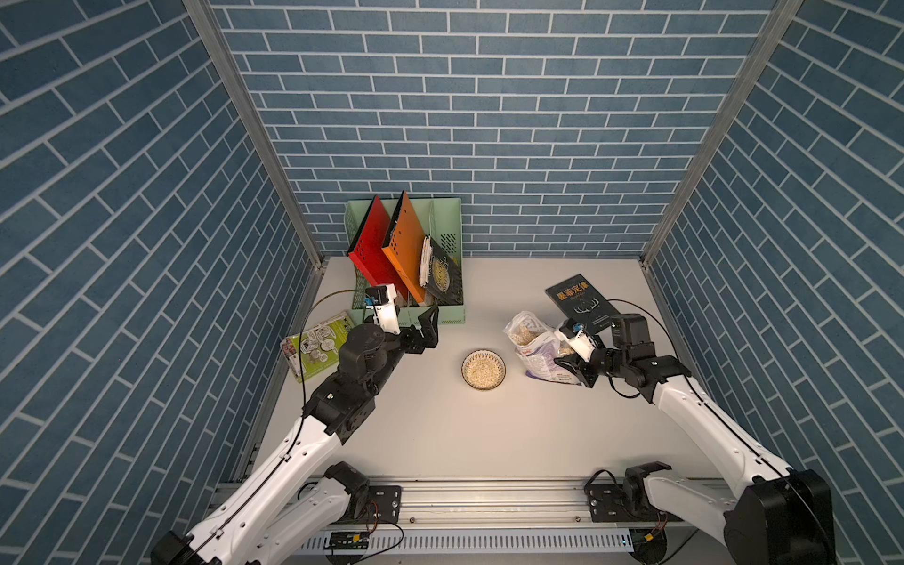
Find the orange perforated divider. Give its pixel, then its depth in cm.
(405, 231), 90.2 cm
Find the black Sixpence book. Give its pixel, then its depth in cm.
(445, 285), 101.3 cm
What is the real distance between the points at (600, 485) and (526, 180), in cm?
80.5
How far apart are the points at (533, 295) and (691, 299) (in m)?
0.47
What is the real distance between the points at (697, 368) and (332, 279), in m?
1.18
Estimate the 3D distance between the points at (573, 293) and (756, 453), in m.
0.71
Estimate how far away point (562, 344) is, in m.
0.74
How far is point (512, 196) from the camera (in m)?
1.07
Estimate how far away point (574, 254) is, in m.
1.27
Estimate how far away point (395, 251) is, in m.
0.86
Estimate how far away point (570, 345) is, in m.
0.73
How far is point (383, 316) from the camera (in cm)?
61.8
